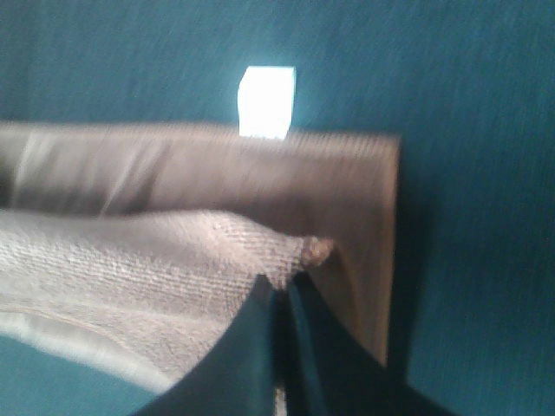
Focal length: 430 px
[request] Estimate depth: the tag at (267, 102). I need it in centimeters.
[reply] 21.7 cm
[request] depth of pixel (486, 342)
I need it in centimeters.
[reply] 17.4 cm
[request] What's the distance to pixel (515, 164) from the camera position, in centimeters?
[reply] 16.9 cm
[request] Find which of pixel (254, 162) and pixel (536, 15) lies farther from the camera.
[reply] pixel (254, 162)
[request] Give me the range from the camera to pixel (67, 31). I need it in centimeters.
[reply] 28.1 cm
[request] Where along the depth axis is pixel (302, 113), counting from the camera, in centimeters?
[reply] 20.8 cm
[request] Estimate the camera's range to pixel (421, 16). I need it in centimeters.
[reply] 18.4 cm
